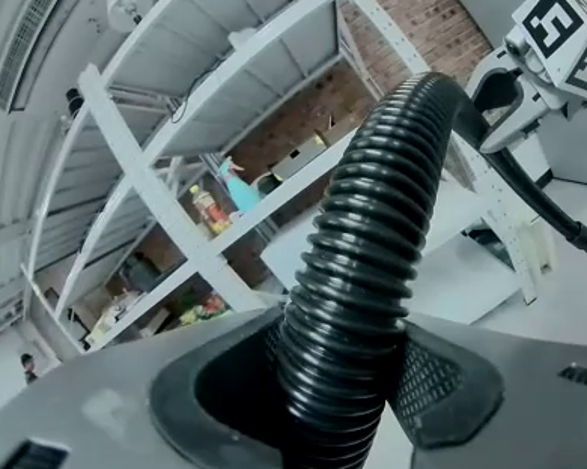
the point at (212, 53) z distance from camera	39.1 inches
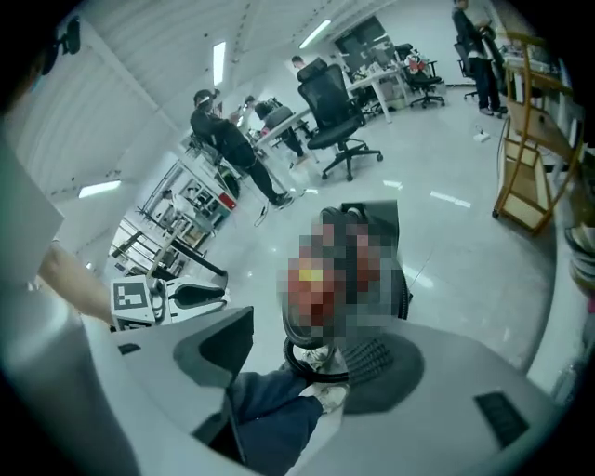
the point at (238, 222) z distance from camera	98.3 inches
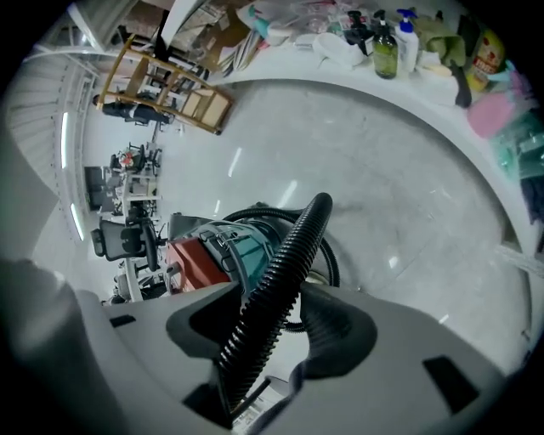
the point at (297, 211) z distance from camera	21.4 inches
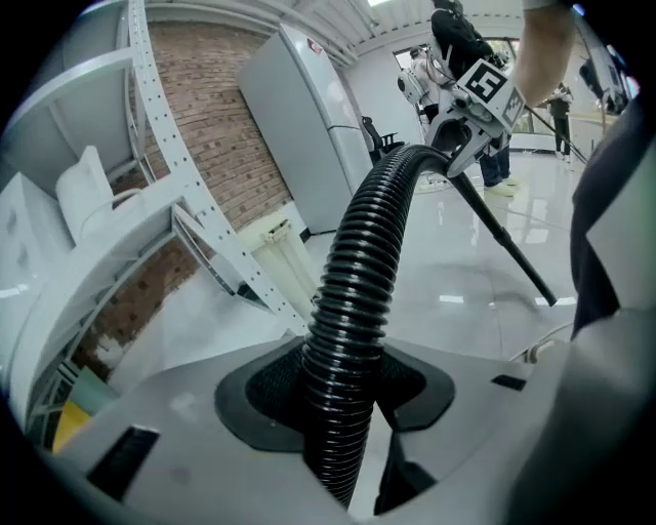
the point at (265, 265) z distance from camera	18.1 inches
